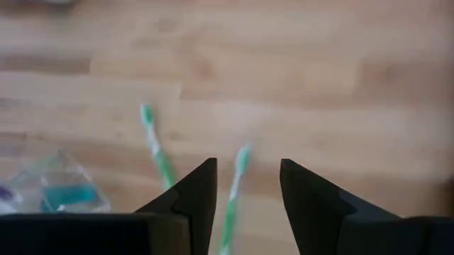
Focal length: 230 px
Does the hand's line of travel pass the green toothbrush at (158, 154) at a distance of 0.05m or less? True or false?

False

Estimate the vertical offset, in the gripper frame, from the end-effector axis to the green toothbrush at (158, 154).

Down: 0.082m

